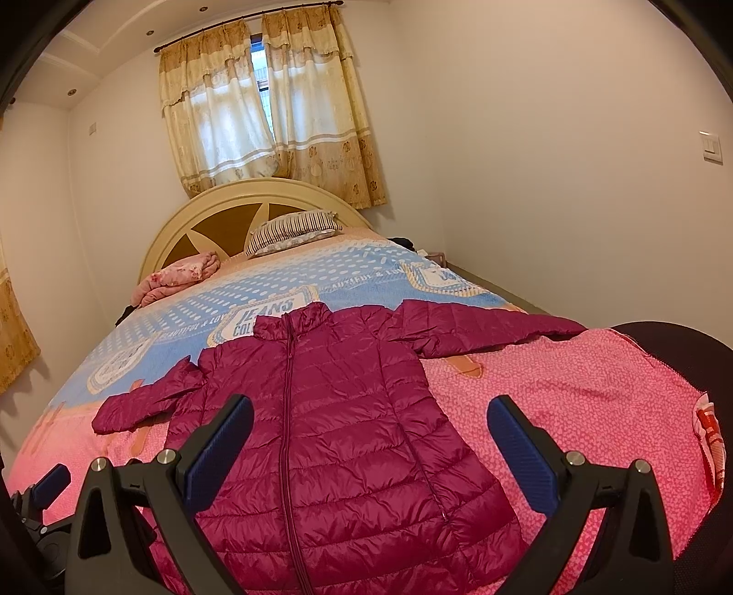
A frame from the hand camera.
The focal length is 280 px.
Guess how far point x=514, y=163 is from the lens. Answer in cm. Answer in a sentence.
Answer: The depth of point x=514, y=163 is 113.0 cm.
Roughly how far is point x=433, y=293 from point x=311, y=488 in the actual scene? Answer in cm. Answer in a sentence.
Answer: Measured in 3D, the distance from point x=433, y=293 to point x=311, y=488 is 52.1 cm.
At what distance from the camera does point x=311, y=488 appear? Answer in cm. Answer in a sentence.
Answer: Along the camera's viewing axis, point x=311, y=488 is 25.2 cm out.
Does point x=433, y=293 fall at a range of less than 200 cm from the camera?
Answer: yes
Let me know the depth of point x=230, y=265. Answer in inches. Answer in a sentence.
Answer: Measured from the camera, point x=230, y=265 is 60.1 in away.
